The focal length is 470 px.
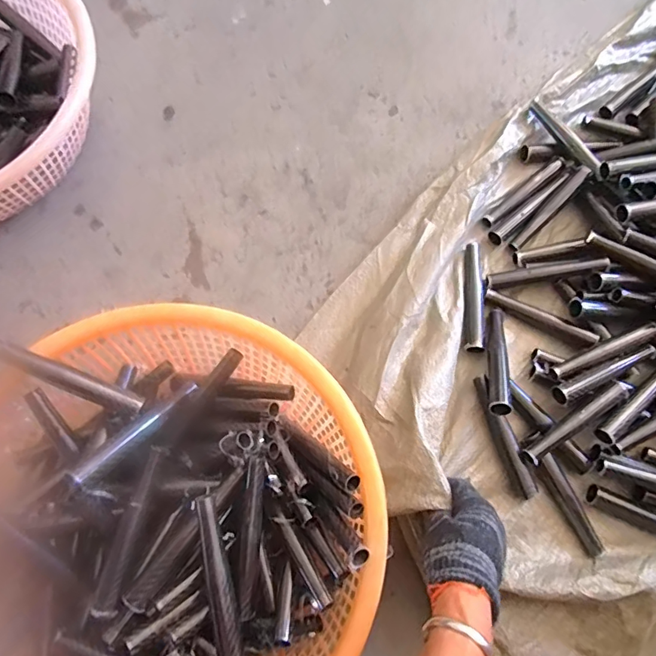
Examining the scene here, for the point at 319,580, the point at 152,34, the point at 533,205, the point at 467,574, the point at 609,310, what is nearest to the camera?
the point at 467,574

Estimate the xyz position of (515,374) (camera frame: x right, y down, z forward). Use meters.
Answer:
(0.234, 0.057, 0.577)

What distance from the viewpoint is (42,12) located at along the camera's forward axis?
0.660m

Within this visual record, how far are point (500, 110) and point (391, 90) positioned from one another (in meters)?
0.165

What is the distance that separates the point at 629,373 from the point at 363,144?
1.542ft

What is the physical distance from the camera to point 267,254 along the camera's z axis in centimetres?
63.0

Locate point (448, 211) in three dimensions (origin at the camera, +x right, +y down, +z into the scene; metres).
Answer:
(0.159, -0.154, 0.618)

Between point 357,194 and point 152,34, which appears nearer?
point 357,194

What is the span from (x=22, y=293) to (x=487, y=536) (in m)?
0.614

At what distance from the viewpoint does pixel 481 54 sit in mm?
729

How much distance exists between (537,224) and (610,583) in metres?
0.434

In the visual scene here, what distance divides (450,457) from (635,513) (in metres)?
0.225

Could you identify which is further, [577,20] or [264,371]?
[577,20]

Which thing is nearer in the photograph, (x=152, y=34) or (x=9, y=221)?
(x=9, y=221)

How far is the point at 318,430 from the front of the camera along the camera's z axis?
0.519 m

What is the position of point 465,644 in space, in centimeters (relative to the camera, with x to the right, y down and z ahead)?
(10.1, 23.2, 33.7)

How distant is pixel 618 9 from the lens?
746mm

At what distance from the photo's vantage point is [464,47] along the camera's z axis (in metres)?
0.732

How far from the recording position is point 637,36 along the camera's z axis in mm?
709

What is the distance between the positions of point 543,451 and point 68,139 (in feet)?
2.186

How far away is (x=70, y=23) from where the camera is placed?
0.609 m

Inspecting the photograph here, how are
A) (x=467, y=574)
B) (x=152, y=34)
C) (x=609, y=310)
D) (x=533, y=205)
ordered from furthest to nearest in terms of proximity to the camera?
1. (x=152, y=34)
2. (x=533, y=205)
3. (x=609, y=310)
4. (x=467, y=574)

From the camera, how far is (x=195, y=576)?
452mm
